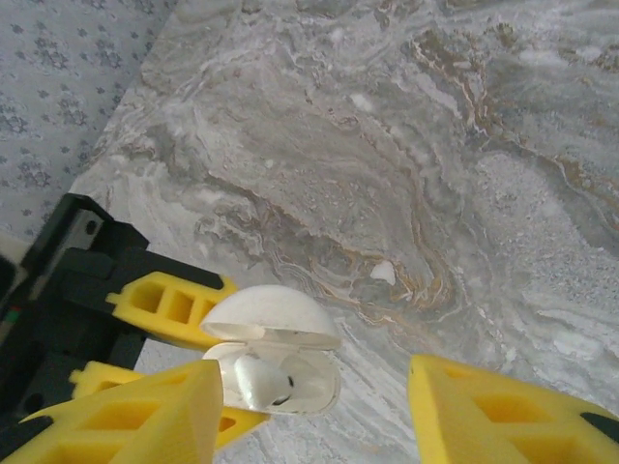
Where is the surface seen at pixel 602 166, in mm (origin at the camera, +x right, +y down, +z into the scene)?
(202, -45, 260)

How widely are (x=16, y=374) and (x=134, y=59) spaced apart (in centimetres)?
66.3

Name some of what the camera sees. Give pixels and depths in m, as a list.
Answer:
- table (416, 145): 0.332 m
- open charging case (276, 324): 0.122 m

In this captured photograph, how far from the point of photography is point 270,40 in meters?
0.483

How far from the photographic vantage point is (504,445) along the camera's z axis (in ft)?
0.180

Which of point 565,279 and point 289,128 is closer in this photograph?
point 565,279

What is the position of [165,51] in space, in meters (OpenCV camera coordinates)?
(-0.231, -0.286, 0.596)

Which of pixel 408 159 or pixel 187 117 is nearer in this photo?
pixel 408 159

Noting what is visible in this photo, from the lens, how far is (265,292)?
12.7 centimetres

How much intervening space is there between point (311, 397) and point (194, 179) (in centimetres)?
37.2

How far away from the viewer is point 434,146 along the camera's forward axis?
324 mm

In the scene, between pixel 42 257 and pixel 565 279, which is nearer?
pixel 42 257

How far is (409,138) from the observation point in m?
0.338

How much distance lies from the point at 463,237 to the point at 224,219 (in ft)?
0.788

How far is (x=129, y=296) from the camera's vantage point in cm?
13.7

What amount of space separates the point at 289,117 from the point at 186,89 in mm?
205

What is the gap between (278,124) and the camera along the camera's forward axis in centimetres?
42.1

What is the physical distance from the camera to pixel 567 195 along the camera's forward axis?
0.264m
